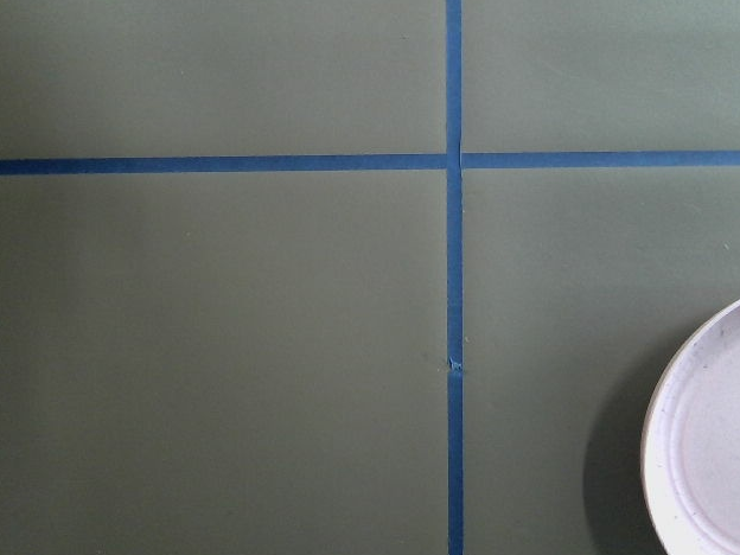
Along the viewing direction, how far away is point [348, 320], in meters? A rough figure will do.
0.36 meters
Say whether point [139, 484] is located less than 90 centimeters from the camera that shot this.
yes
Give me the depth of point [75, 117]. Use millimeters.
360 millimeters
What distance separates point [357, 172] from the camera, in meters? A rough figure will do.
0.36 meters
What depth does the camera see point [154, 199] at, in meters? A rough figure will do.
0.36 meters
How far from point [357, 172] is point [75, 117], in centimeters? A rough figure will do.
19 centimeters
